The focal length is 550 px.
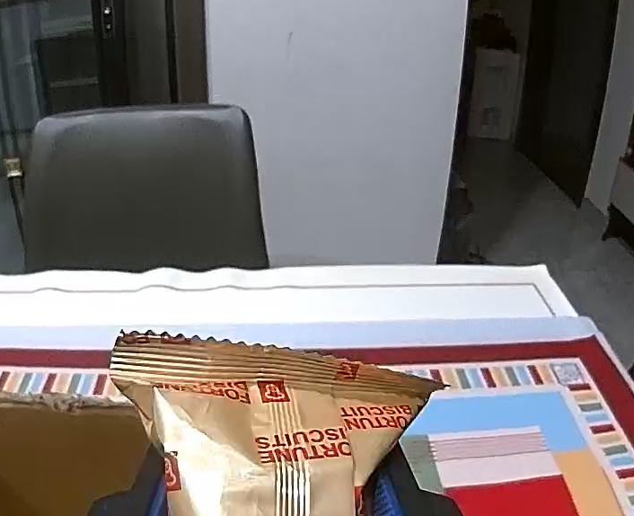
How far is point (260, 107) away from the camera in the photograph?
1.250 m

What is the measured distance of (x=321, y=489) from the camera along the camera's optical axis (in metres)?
0.090

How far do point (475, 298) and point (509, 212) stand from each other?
2084 millimetres

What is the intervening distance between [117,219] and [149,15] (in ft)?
2.173

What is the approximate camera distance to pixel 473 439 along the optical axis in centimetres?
41.1

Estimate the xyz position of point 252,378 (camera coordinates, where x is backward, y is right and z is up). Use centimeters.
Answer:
(-10.4, -1.2, -2.3)

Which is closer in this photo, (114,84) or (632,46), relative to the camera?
(114,84)

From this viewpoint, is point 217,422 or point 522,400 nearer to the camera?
point 217,422

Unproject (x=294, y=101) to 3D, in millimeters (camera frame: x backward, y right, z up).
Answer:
(-1249, -47, 363)

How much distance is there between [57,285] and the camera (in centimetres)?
57.6

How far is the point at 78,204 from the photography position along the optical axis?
810 millimetres

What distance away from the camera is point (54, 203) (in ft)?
2.647

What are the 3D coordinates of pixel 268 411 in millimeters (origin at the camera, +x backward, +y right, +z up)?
(-98, -9, -28)

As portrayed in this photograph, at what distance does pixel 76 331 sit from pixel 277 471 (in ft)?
1.567

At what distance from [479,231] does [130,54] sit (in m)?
1.620

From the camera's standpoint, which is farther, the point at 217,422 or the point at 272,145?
the point at 272,145

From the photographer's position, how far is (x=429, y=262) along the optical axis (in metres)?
1.497

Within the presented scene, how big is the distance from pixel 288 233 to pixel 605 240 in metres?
1.686

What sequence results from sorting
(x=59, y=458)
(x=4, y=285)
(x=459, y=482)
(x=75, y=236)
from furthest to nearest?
(x=75, y=236), (x=4, y=285), (x=459, y=482), (x=59, y=458)

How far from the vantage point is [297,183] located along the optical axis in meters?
1.354

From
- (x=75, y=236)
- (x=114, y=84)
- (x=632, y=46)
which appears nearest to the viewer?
(x=75, y=236)

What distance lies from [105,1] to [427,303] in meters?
1.090

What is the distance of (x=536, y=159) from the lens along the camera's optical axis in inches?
123.62
